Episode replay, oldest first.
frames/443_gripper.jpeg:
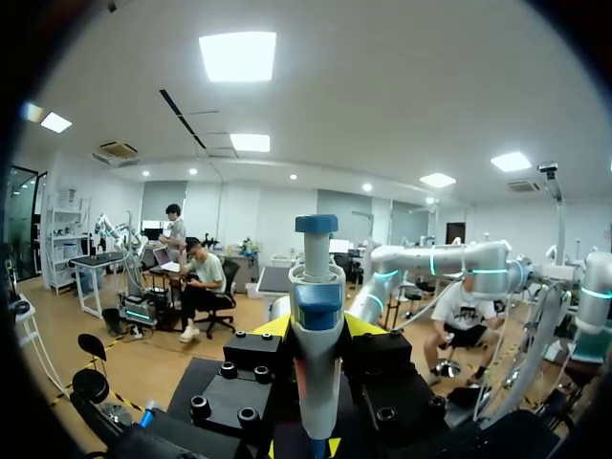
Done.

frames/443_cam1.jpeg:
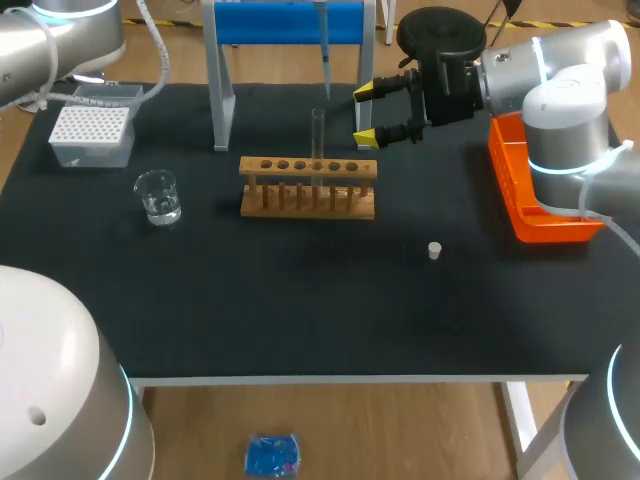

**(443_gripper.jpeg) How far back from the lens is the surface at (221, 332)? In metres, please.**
Roughly 2.14 meters

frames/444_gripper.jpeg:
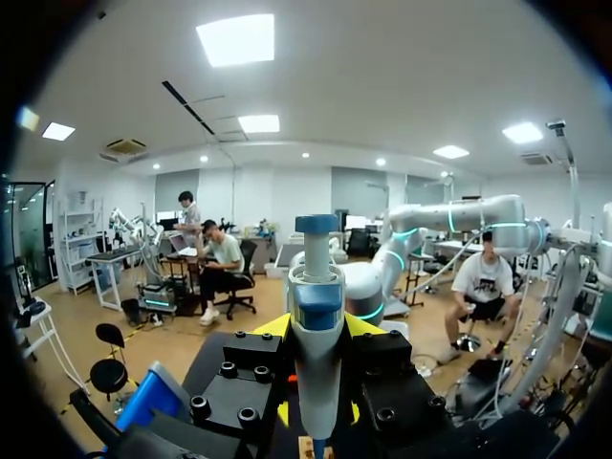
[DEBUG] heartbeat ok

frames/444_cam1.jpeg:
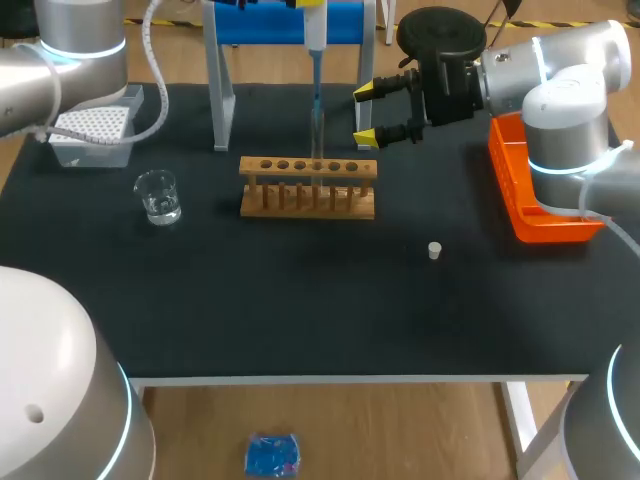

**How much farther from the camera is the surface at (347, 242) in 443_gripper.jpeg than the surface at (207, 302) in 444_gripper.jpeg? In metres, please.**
3.71 meters

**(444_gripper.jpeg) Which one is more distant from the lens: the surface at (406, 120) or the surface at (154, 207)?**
The surface at (154, 207)

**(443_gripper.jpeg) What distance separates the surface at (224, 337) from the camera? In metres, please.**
Roughly 2.05 meters

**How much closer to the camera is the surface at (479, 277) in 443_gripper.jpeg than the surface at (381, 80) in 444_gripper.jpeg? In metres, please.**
1.10 meters

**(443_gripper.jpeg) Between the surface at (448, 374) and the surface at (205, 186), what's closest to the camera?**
The surface at (448, 374)

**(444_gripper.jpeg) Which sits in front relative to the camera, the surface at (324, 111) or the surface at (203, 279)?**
The surface at (203, 279)

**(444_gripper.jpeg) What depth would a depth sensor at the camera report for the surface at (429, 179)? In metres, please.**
Roughly 5.70 meters

